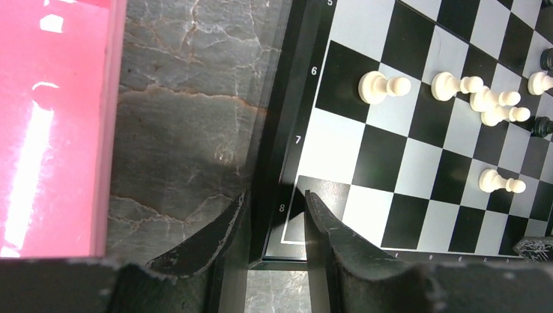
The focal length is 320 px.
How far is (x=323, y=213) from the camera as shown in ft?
0.372

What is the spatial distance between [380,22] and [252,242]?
0.404 ft

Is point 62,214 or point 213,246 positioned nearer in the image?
point 213,246

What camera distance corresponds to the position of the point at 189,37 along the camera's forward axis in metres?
0.135

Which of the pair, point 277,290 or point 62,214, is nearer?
point 62,214

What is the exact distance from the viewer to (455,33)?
181 mm

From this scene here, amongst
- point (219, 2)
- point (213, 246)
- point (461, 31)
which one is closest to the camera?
point (213, 246)

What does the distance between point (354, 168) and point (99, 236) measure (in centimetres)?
11.8

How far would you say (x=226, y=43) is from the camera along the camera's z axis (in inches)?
5.58

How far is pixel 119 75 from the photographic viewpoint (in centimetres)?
12.5

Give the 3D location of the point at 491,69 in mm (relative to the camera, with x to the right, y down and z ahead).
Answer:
(135, -55, 199)

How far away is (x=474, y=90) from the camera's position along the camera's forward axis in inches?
7.09

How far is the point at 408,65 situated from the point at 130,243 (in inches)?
6.26

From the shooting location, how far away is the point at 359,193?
16.7 centimetres

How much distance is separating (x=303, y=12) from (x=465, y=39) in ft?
0.350

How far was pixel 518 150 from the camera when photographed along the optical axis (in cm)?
22.5

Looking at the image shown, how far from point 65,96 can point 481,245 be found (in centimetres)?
25.9

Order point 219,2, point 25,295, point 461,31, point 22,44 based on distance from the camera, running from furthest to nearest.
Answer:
point 461,31, point 219,2, point 22,44, point 25,295

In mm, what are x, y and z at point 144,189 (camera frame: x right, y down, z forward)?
(-55, 14, 135)

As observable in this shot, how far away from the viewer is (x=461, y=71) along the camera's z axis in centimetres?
18.7

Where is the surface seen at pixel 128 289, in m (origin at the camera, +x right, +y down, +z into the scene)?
(-0.015, 0.013, 0.033)

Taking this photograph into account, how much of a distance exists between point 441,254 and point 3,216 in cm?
22.6
